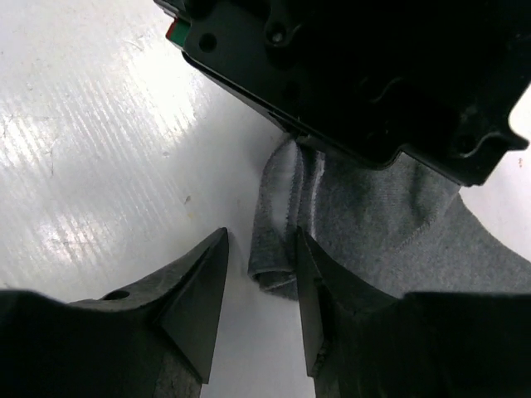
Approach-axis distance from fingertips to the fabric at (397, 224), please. About 2 cm.
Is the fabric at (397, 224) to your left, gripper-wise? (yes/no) No.
